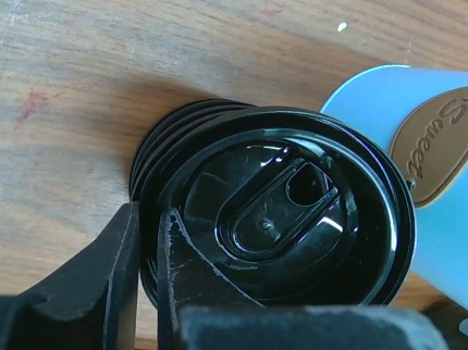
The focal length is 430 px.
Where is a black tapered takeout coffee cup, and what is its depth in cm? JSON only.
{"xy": [288, 200], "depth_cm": 15.2}
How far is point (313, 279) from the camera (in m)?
0.157
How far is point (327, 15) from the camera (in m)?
0.238
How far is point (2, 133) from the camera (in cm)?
21.7
